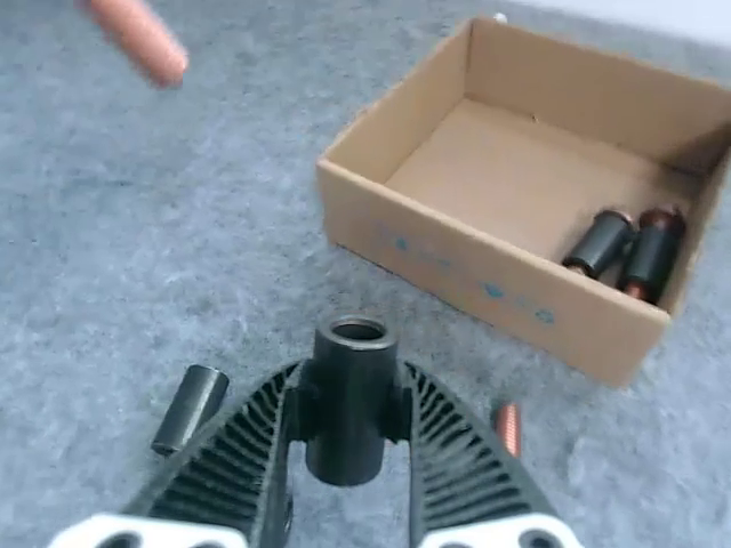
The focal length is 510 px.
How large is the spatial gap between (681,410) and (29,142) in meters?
0.39

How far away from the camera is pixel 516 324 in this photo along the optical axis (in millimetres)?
221

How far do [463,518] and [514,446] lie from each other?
12.5 cm

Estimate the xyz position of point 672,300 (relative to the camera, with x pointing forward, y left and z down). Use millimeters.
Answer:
(190, -108, 10)

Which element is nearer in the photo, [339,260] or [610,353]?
[610,353]

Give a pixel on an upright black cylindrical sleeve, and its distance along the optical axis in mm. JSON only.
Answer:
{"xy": [351, 400], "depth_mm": 113}

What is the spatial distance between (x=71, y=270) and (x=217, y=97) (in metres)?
0.15

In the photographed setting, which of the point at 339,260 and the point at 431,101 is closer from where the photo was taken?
the point at 339,260

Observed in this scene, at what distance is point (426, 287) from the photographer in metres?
0.24

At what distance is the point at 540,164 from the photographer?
296mm

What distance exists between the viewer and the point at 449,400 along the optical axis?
0.11m

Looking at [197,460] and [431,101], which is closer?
[197,460]

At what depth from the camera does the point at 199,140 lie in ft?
1.06

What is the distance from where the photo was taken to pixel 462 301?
0.764 ft

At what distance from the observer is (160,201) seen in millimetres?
291

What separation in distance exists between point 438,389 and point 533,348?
12.7 centimetres

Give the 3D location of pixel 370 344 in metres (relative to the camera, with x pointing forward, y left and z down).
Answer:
(0.112, 0.002, 0.015)

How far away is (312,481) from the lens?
0.641 feet
